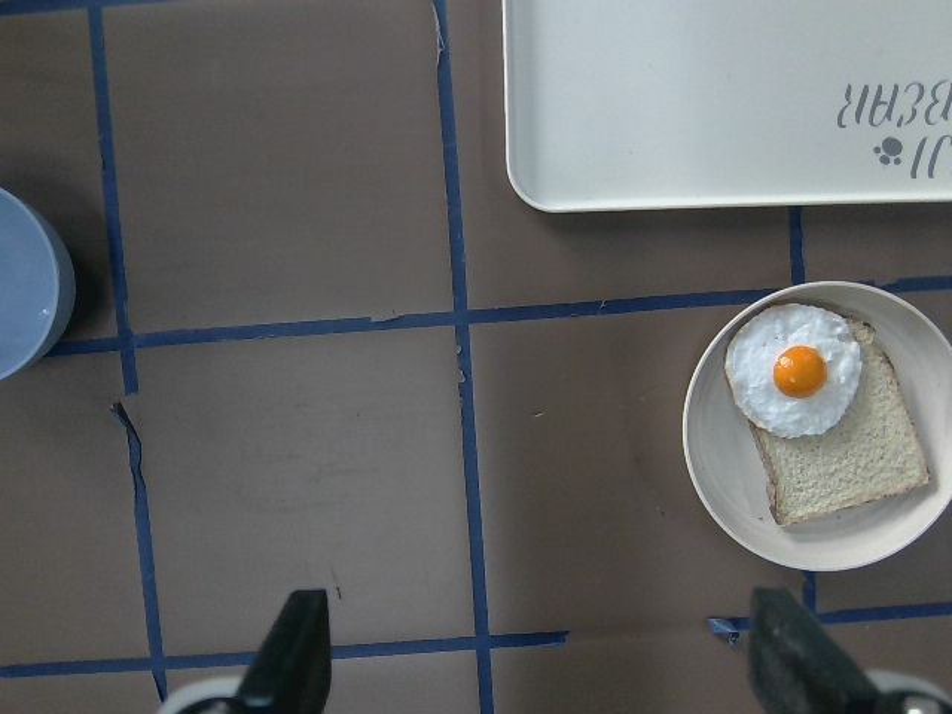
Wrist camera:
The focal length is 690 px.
[INFO] width of the egg at <795, 357>: 8.9 cm
[INFO] the egg at <795, 357> distance from the bread at <867, 460>: 9.4 cm
